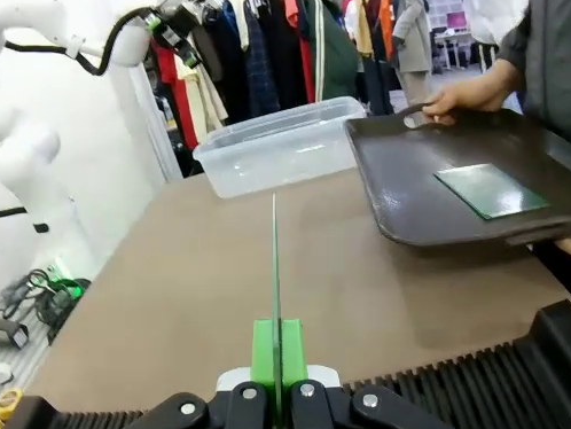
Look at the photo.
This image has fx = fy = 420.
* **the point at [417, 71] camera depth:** 309.0 cm
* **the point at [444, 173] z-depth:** 49.0 cm
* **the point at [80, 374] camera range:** 39.6 cm
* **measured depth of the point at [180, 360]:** 39.0 cm
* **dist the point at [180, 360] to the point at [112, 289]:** 23.5 cm
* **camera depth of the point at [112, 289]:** 56.7 cm
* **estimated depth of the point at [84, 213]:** 197.0 cm
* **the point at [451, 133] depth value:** 62.9 cm
